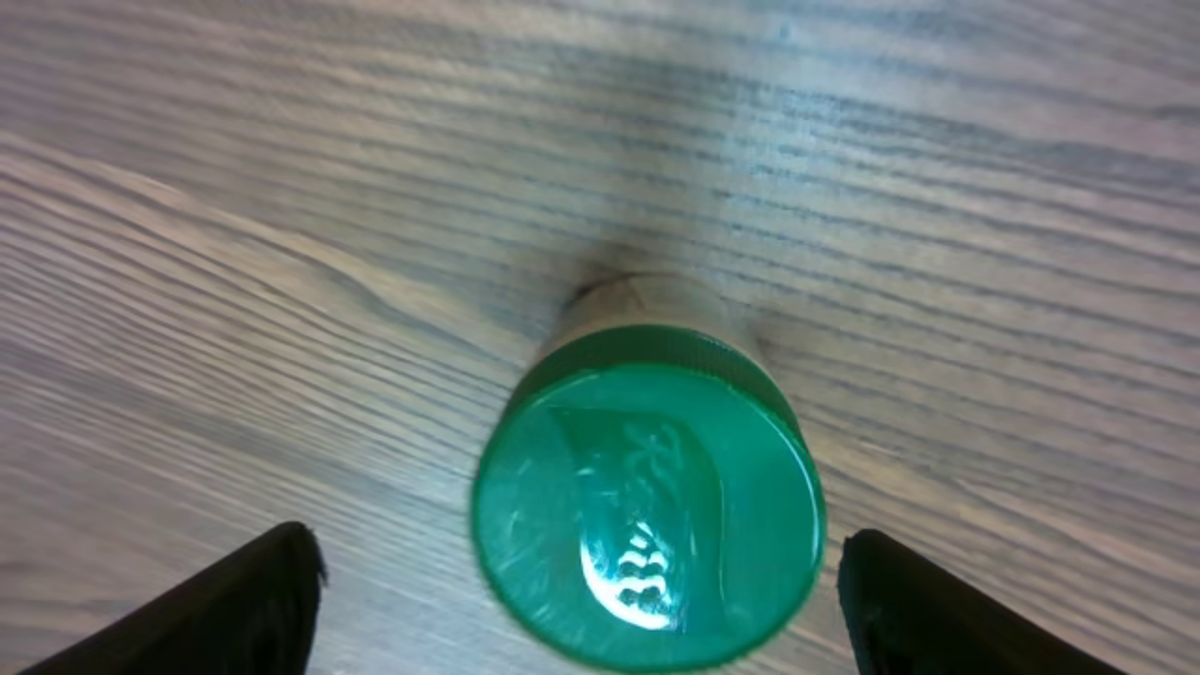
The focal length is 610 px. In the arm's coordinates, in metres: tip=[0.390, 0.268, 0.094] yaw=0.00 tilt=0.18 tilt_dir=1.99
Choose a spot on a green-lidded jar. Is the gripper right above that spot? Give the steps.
Green-lidded jar: at (647, 505)
Spot straight below the gripper: (600, 507)
Gap right in the image: about 0.008 m
Gap up in the image: about 0.001 m
Image right, in the arm's axes = (cos(yaw), sin(yaw)) = (cos(0.00), sin(0.00)) = (1.000, 0.000)
Image up, in the arm's axes = (-sin(yaw), cos(yaw)) = (0.000, 1.000)
Move = gap right * image right + gap up * image up = 0.008 * (1.000, 0.000) + 0.001 * (0.000, 1.000) = (0.008, 0.001) m
Target = tip + move = (0.390, 0.268) + (0.008, 0.001) = (0.398, 0.269) m
Distance to move = sqrt(0.008^2 + 0.001^2) = 0.008 m
Lined up (within 0.02 m)? 0.008 < 0.02, so yes
